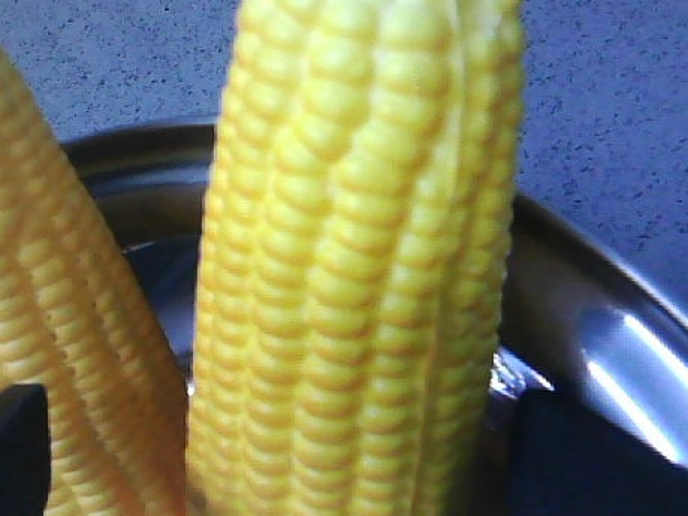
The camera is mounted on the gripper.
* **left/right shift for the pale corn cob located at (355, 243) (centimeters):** right by 0.8
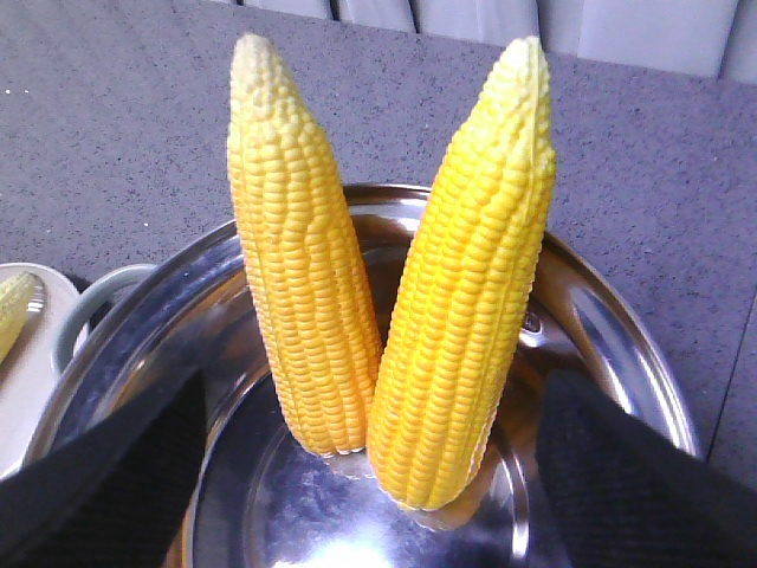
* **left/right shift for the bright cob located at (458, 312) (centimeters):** right by 2.7
